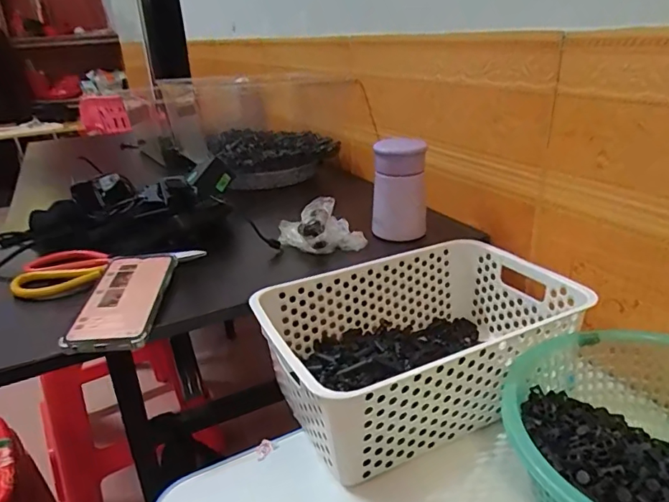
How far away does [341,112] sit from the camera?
3.675 feet

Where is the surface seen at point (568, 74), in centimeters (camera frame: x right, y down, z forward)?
(25.2, -18.9, 52.8)

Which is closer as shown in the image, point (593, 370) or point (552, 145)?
point (593, 370)

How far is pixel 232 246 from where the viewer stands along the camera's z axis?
73.6 centimetres

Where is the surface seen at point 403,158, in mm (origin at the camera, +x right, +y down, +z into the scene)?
(87, -118, 622)

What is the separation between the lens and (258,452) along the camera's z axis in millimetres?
466

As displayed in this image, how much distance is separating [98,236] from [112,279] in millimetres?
172

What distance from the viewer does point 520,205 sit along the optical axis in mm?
688

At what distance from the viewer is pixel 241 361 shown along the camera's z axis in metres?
1.559

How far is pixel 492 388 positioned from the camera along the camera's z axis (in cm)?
44.7

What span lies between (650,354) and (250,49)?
1236 mm

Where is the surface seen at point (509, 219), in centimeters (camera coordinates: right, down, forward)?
(24.8, -4.5, 69.8)

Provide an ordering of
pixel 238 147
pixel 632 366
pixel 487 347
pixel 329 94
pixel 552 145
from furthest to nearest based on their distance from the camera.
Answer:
pixel 329 94 > pixel 238 147 > pixel 552 145 > pixel 632 366 > pixel 487 347

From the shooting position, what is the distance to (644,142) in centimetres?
47.2

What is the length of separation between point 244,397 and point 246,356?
86.7 cm

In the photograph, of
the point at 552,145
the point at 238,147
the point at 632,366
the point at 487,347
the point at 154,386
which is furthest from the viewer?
the point at 154,386

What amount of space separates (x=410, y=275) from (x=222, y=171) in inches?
13.15

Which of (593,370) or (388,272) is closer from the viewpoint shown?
(593,370)

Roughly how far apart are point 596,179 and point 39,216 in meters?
0.752

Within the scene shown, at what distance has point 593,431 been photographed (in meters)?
0.377

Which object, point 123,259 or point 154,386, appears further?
point 154,386

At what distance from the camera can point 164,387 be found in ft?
5.029

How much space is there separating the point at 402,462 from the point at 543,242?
1.062 feet
